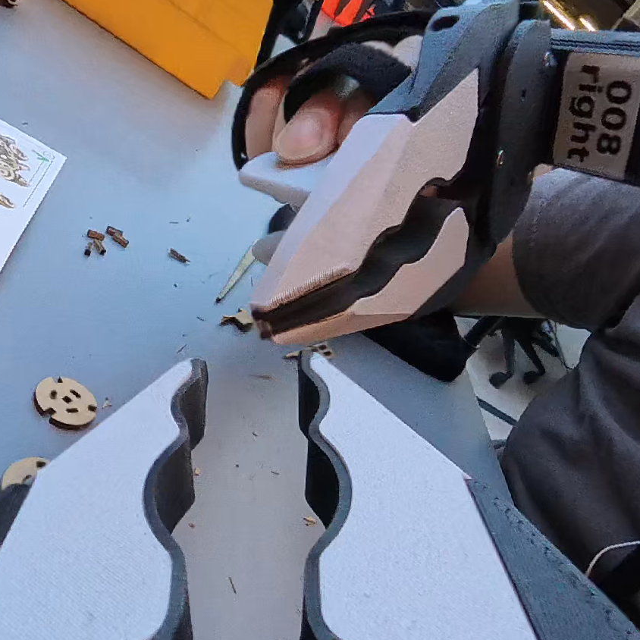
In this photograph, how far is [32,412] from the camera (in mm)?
214

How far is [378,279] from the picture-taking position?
178 mm

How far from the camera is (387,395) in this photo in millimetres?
404

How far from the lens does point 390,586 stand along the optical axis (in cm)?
7.4

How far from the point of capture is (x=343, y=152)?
17.2 cm

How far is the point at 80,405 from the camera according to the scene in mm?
227

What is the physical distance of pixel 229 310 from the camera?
358mm

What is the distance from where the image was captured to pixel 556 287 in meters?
0.461
